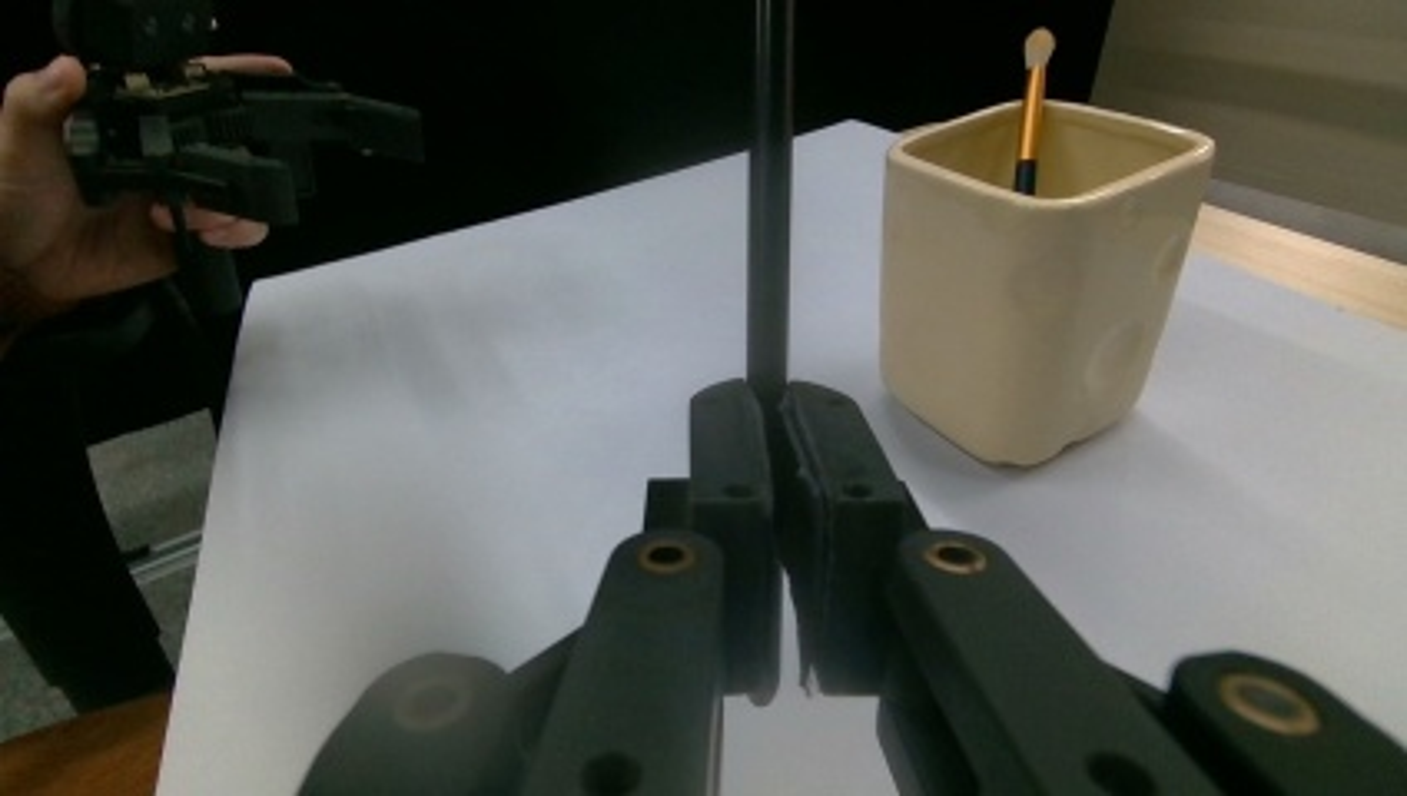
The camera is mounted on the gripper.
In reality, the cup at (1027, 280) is 0.10 metres wide.
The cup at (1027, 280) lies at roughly 0.22 metres from the camera.
